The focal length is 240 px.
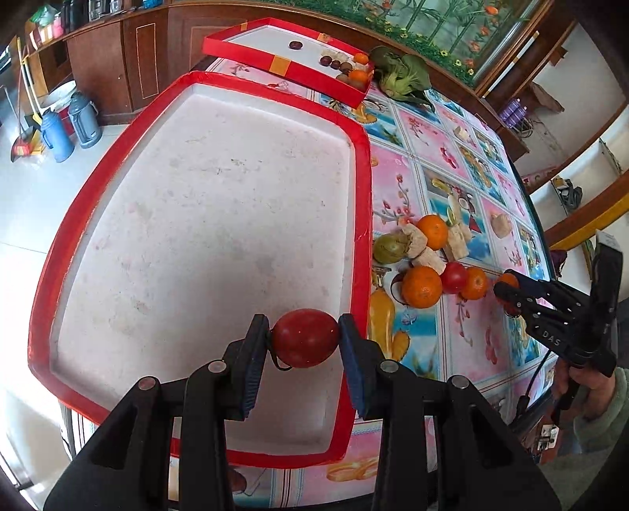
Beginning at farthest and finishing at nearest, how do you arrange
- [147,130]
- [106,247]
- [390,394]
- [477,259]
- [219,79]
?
[477,259] > [219,79] > [147,130] > [106,247] > [390,394]

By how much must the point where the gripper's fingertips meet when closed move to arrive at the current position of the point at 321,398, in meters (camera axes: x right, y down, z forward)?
(0.013, 0.061, 0.013)

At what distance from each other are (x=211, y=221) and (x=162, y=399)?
0.127 metres

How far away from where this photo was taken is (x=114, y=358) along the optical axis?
0.349ft

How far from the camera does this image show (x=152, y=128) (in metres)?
0.163

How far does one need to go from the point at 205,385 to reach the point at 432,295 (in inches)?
6.89

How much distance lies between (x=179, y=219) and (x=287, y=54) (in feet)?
1.190

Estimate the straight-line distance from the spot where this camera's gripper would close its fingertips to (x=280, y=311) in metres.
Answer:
0.030

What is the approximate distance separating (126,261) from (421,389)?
6.84 inches

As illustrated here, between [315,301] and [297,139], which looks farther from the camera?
[297,139]

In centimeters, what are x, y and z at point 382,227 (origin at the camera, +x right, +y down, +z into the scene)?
(7.7, -3.0, 22.2)

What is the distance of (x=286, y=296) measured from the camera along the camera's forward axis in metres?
0.163

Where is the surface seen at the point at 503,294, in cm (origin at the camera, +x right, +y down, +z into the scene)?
(21.3, 3.9, 18.8)

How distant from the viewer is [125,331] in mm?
116

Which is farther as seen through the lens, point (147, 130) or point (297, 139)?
point (297, 139)

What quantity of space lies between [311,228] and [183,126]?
0.157m

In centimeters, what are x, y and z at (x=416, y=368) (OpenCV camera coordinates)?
(9.8, 9.4, 17.5)

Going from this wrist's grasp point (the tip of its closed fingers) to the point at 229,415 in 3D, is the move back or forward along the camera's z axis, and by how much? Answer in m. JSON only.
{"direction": "back", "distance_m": 0.069}

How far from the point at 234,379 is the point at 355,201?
0.176m

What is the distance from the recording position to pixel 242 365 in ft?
0.248

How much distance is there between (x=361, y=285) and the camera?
0.537 feet

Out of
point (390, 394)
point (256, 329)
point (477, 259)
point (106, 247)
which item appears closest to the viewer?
point (390, 394)

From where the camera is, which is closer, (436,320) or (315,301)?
(315,301)

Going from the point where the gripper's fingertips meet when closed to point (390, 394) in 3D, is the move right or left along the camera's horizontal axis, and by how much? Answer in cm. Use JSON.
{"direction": "right", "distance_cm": 2.8}

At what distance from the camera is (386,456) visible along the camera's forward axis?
1.55 inches

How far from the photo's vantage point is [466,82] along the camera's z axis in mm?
919

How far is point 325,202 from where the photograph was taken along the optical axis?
20.4cm
